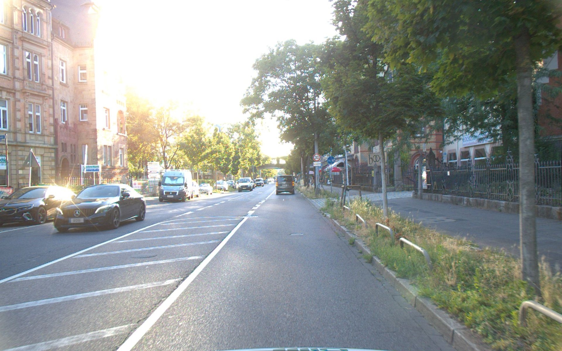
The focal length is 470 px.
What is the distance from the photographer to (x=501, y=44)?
16.3 feet

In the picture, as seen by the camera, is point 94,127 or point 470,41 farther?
point 94,127

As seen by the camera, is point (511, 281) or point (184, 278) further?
point (184, 278)

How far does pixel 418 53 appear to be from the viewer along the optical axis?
5.06 m

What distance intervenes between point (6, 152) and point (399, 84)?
34.1 meters

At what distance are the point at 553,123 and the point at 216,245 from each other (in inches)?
649

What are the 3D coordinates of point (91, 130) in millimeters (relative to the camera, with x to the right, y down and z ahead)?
(-18146, -3749, 44253)

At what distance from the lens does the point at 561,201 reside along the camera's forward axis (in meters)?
13.2

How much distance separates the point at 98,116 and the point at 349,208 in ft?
118

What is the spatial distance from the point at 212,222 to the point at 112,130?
116 feet

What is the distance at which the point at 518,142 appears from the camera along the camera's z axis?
821 inches

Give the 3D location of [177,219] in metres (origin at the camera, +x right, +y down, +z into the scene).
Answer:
(-4.19, 1.73, 18.31)

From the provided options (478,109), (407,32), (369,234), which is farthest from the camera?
(478,109)

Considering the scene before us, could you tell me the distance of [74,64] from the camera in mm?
44257

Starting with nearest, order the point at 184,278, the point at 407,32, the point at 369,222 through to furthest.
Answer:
the point at 407,32, the point at 184,278, the point at 369,222

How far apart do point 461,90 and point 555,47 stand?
134cm

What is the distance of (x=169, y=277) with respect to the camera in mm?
7410

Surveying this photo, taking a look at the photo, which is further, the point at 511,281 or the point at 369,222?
the point at 369,222

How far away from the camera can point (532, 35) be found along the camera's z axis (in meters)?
4.81

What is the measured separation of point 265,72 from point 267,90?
6983 millimetres

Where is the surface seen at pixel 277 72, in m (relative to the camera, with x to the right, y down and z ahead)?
(-0.69, -7.75, 38.54)

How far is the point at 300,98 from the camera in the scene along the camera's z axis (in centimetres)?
3843

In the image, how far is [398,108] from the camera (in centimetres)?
983
